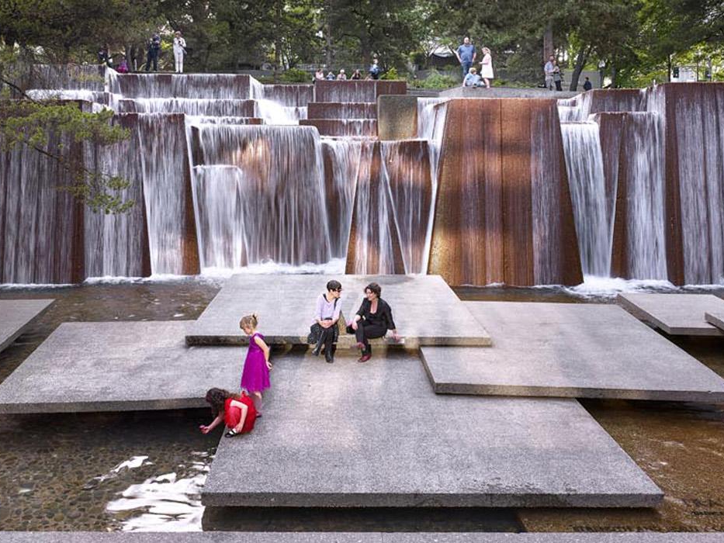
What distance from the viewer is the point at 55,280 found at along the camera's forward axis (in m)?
15.4

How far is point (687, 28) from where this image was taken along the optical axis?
29134mm

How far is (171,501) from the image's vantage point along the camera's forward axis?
18.4 ft

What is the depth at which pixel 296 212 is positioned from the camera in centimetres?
1730

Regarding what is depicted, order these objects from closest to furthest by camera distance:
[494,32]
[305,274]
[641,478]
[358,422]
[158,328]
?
[641,478], [358,422], [158,328], [305,274], [494,32]

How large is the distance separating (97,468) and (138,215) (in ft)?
34.4

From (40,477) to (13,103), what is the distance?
276 inches

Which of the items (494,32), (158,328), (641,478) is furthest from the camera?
(494,32)

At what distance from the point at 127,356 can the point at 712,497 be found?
5.40m

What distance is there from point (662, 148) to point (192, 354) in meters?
11.2

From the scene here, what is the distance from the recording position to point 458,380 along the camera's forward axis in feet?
23.8

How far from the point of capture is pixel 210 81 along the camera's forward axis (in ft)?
80.9

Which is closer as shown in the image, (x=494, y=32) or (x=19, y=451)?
(x=19, y=451)

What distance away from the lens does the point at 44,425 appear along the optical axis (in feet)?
23.7

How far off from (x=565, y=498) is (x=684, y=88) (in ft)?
43.0

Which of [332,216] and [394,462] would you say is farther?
[332,216]

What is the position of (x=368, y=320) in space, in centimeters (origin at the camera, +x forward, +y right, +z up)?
(838, 6, -49)

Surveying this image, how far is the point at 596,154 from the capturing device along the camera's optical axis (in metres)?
16.5

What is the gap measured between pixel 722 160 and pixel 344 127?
862 cm

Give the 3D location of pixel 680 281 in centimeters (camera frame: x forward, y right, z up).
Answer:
(1573, 588, -18)

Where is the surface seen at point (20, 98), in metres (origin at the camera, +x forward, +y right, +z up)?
(13.75, -5.62, 2.85)

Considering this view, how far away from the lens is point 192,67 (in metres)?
35.9

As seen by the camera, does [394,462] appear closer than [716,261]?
Yes
